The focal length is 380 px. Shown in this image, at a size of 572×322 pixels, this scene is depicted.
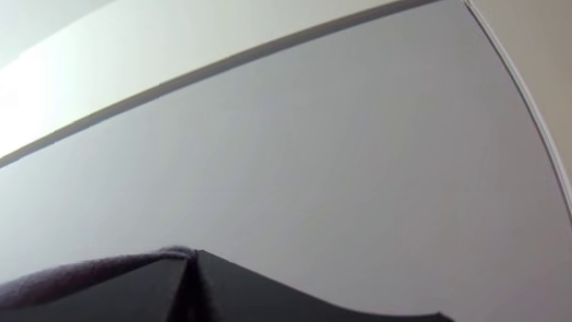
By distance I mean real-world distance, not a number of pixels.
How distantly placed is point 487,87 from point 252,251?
625 mm

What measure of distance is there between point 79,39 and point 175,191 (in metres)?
0.61

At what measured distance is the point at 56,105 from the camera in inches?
35.36

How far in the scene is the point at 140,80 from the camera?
2.858 ft

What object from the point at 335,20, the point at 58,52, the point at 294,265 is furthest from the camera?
the point at 58,52

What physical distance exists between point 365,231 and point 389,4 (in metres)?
0.53

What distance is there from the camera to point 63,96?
90.0 cm

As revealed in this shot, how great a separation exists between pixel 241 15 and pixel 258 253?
568 millimetres

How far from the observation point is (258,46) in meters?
0.84

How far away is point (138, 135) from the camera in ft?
2.72

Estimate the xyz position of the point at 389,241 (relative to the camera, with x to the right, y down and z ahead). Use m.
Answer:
(0.202, 0.150, 0.690)

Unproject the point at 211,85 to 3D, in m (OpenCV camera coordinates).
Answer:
(-0.169, -0.174, 0.841)

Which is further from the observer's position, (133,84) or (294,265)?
(133,84)

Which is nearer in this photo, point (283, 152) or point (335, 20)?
point (283, 152)

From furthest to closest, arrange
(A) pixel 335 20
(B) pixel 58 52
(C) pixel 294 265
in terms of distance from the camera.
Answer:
(B) pixel 58 52
(A) pixel 335 20
(C) pixel 294 265

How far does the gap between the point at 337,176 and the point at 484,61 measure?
450mm

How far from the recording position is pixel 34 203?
81.6 centimetres

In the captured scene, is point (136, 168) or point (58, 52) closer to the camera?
point (136, 168)

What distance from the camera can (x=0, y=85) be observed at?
97.7 cm

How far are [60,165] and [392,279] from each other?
0.83 metres

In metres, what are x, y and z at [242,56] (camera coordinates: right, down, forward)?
(-0.094, -0.243, 0.845)

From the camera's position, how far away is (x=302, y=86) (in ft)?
2.64

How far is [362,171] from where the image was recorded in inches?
28.99
